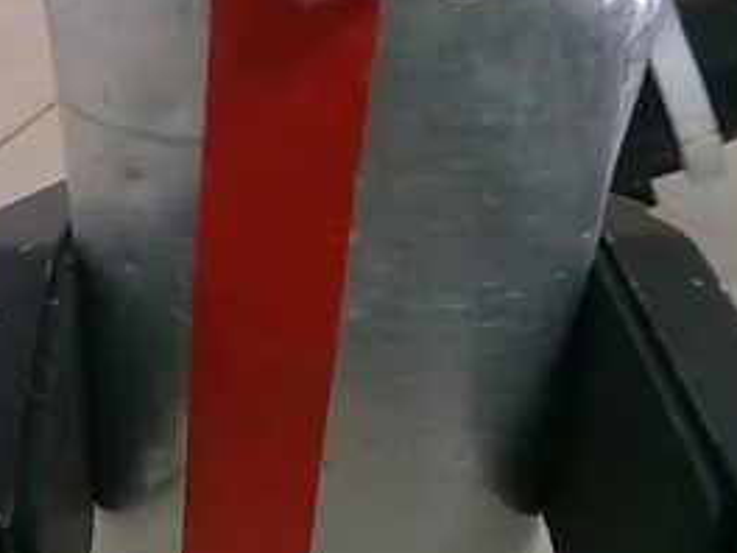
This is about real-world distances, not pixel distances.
Euclidean the spot at pixel <406, 90>–the spot at pixel <420, 121> ... 0.002 metres
Euclidean the spot at pixel <157, 425>–the spot at pixel <562, 406> ... 0.030 metres
Euclidean the spot at pixel <135, 85>–the spot at pixel <166, 428> ... 0.027 metres
viewer distance to the spot at pixel <166, 428> ... 0.080 metres
the spot at pixel <135, 85> distance to camera ... 0.066 metres
camera-nearest of the spot at pixel <562, 406> and the spot at pixel <420, 121> ... the spot at pixel <420, 121>
d_depth(the spot at pixel <727, 82>, the spot at pixel <157, 425>) ... 0.233 metres
